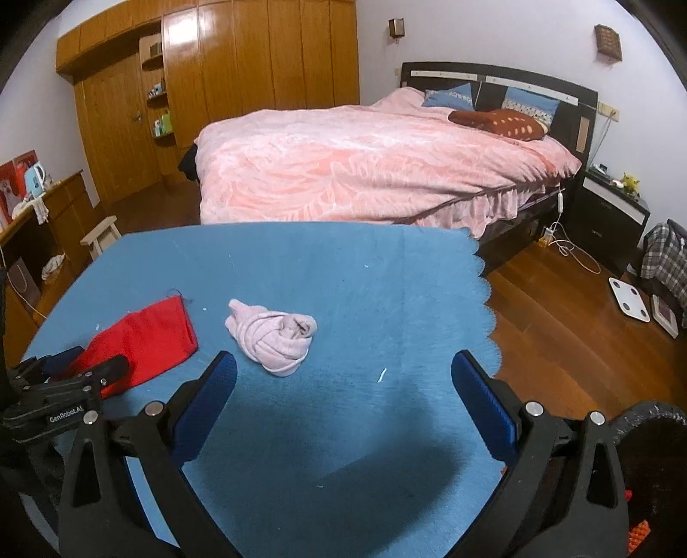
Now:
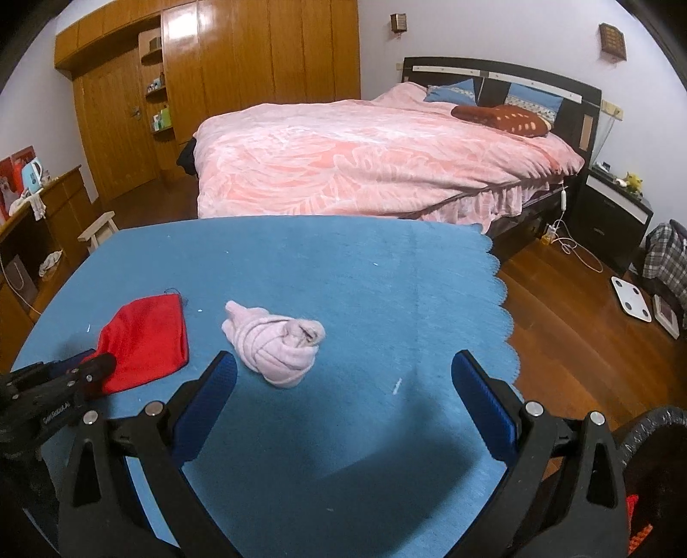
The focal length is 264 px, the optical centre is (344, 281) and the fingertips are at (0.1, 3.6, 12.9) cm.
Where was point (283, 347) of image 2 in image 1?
[280, 338]
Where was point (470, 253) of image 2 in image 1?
[457, 255]
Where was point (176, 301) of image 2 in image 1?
[179, 303]
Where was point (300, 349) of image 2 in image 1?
[295, 340]
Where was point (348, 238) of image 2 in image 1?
[342, 243]
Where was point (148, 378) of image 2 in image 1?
[154, 373]
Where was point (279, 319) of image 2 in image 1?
[277, 315]
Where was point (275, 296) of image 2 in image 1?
[275, 297]
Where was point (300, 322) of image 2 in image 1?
[295, 316]
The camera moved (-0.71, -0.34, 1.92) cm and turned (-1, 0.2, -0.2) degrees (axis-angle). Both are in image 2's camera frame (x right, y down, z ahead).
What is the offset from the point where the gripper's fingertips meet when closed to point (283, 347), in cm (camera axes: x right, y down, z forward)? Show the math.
Match in image 1: (280, 338)
Lens distortion: small
Corrected for the turn = (280, 338) rotated by (1, -0.2, 0.2) degrees = (279, 333)
Disparity in y = 333 − 347 = -14 px
Pixels from centre = 333 − 281 = 52 px
Depth = (focal length × move down − pixels from centre × move ahead) / disparity = (264 × (-0.34) − 52 × 1.92) / (-14) = (-89.76 − 99.84) / (-14) = -189.6 / (-14) = 13.5 cm
Right of the camera ≈ -3.3 cm
Down from the camera ≈ 3.5 cm
Offset = (right, down, depth) − fingertips = (-3.3, 3.5, 13.5) − (0.1, 3.6, 12.9) = (-3.4, -0.1, 0.6) cm
If I closed now, would that point be between the fingertips? maybe
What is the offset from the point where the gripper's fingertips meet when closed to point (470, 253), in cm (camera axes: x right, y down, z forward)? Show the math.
Match in image 1: (457, 255)
Lens distortion: too large to triangulate
Depth by eye ≈ 24.5 cm
Right of the camera ≈ 12.7 cm
Down from the camera ≈ -2.9 cm
Offset = (right, down, depth) − fingertips = (12.7, -2.9, 24.5) − (0.1, 3.6, 12.9) = (12.6, -6.5, 11.6) cm
If I closed now, would that point be between the fingertips? no
